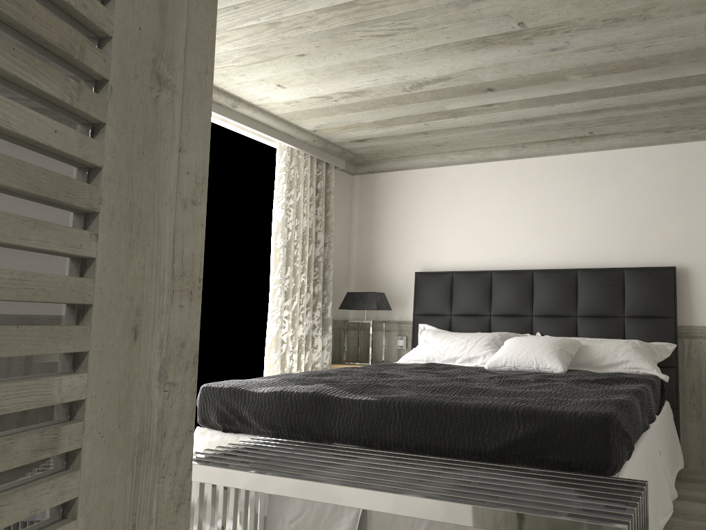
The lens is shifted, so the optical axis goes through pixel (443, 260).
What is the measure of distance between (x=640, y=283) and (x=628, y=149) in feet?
3.97

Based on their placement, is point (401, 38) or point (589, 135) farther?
point (589, 135)

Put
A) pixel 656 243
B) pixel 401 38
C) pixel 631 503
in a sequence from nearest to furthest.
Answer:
pixel 631 503 < pixel 401 38 < pixel 656 243

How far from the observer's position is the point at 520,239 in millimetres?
5645

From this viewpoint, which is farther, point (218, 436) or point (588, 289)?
point (588, 289)

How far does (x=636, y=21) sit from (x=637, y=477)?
7.75 ft

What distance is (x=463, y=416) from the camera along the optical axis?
8.64 feet

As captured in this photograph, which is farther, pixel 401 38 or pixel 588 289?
pixel 588 289

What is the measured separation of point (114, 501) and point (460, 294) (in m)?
4.83

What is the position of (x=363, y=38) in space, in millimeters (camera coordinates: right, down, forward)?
(-469, -1306, 3555)

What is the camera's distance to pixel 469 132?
526 cm

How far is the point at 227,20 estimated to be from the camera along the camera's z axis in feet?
11.0

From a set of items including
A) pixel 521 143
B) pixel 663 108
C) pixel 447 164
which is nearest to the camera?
pixel 663 108

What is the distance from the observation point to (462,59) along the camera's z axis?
3803mm

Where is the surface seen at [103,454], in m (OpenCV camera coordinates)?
(-0.50, 0.28, 0.88)

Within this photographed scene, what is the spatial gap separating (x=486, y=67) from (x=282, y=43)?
128 cm

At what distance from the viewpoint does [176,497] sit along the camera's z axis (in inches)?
42.5

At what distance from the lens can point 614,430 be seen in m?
2.39

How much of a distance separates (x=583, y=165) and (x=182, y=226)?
15.6 ft

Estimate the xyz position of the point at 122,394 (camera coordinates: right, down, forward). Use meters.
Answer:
(-0.49, 0.20, 0.92)

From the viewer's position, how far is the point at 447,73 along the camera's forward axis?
4.03 m

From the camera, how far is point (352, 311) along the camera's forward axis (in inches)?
249

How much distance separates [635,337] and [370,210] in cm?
296
